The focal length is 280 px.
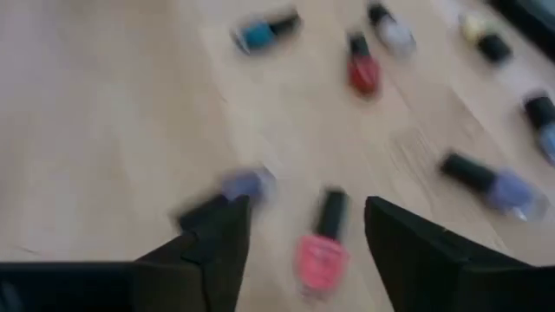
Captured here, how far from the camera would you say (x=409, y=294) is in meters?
0.075

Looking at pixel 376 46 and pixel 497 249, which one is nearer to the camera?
pixel 497 249

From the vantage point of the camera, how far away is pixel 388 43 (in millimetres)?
252

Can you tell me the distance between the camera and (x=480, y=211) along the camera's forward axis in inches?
7.24

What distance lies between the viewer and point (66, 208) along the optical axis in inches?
6.79

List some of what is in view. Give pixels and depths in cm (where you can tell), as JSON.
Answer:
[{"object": "pink-red bottle", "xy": [320, 251], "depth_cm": 15.1}, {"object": "purple bottle", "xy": [231, 192]}]

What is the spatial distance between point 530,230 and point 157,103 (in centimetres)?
27.3

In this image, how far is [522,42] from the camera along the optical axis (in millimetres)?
271

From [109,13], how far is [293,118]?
20.7 centimetres

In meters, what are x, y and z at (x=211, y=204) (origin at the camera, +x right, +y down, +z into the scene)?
(-0.040, 0.028, 0.163)

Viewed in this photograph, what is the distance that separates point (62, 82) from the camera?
0.220m

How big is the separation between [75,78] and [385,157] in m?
0.249

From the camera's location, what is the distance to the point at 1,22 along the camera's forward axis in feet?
0.819

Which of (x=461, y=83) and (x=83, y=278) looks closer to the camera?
(x=83, y=278)

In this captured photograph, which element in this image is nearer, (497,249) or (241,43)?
(497,249)

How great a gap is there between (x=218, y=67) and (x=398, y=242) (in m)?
0.204

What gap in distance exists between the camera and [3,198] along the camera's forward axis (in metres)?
0.173

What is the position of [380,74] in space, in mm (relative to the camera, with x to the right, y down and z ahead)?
(86, -71, 240)
